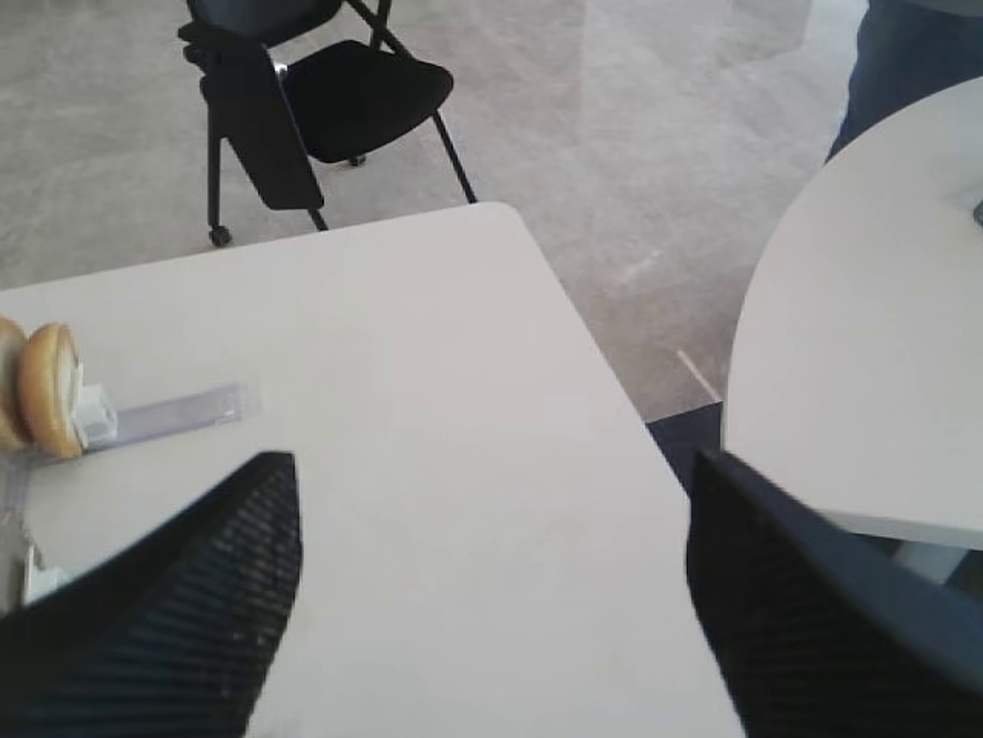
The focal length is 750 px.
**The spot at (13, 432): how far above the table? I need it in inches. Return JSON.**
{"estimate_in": 2.3}

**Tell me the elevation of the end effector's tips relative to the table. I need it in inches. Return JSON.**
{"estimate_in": 13.2}

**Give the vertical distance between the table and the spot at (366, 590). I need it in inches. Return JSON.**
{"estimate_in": 0.0}

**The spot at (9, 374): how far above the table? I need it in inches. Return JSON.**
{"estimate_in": 3.3}

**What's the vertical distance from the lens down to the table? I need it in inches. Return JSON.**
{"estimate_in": 17.2}

